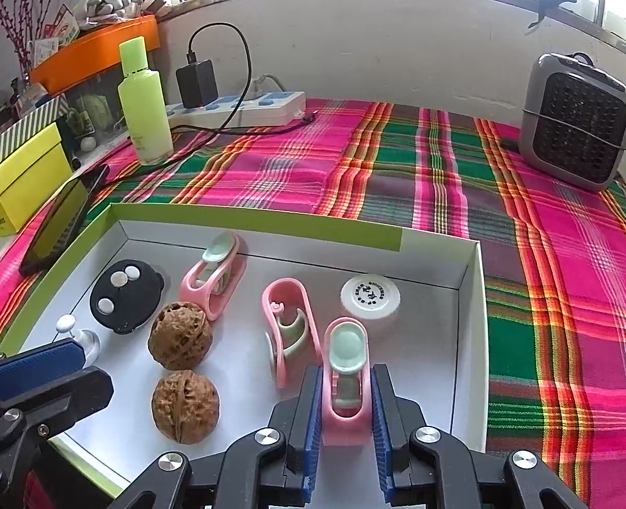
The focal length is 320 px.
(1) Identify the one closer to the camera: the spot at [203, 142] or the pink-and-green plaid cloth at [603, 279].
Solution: The pink-and-green plaid cloth at [603, 279]
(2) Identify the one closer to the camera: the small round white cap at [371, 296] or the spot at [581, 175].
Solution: The small round white cap at [371, 296]
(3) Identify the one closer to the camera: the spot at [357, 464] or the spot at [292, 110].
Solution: The spot at [357, 464]
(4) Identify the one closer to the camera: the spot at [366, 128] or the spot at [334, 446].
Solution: The spot at [334, 446]
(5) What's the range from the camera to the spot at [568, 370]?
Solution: 0.114 m
